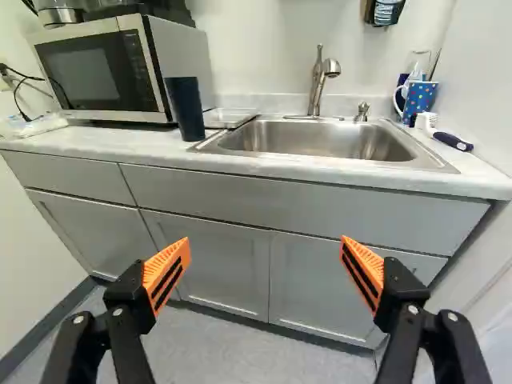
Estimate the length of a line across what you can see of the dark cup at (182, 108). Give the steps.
Actual size ≈ 8.1 cm
Endpoints: (173, 111), (201, 104)
Size in pixels = √((201 - 173)² + (111 - 104)²) = 29 px
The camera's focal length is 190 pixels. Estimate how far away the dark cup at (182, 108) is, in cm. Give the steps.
Depth = focal length · actual size / size in pixels = 190 · 8.1 / 29 = 53.1 cm
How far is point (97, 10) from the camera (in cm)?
56.0
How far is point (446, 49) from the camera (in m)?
0.61
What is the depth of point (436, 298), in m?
0.51
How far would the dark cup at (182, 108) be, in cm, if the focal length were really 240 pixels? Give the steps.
Depth = focal length · actual size / size in pixels = 240 · 8.1 / 29 = 67.0 cm
